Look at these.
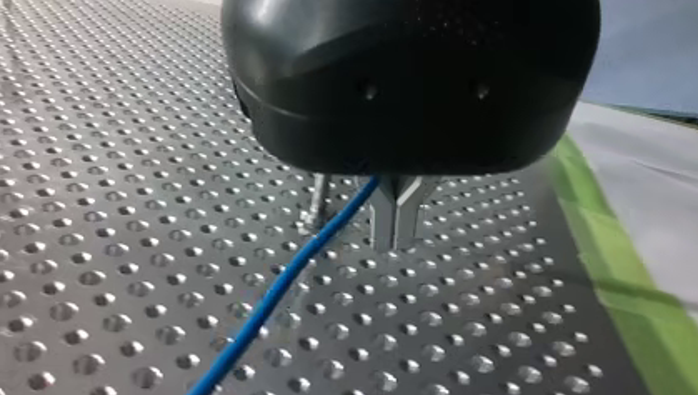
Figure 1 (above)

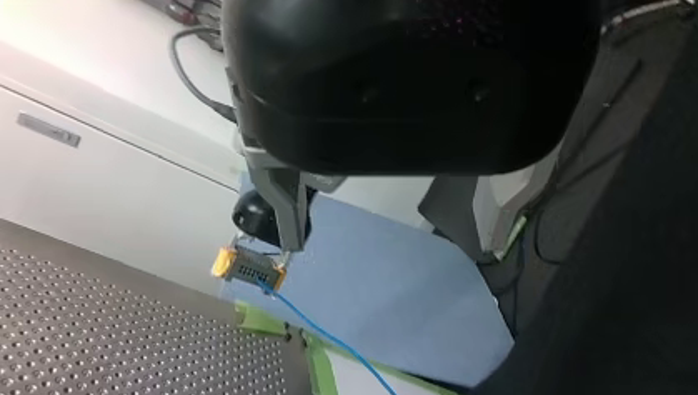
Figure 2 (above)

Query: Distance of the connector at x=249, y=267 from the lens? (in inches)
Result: Approximately 18 inches.
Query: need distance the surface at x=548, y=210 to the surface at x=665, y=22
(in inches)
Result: Approximately 19 inches.
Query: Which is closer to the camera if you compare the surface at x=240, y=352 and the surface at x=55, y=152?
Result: The surface at x=240, y=352.
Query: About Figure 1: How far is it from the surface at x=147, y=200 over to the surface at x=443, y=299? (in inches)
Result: Approximately 6 inches.
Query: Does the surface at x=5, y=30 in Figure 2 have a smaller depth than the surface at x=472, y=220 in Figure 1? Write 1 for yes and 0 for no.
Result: 0
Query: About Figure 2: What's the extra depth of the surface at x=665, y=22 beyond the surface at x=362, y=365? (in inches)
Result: Approximately 11 inches.
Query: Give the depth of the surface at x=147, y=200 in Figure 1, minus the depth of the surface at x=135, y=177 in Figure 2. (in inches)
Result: -35 inches.
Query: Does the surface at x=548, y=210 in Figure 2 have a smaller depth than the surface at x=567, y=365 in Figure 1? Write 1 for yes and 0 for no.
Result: 0
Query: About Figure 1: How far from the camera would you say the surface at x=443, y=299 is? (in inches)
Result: Approximately 9 inches.
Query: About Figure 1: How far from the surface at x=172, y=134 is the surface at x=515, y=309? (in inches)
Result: Approximately 9 inches.
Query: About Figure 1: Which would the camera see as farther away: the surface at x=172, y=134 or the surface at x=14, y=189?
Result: The surface at x=172, y=134.
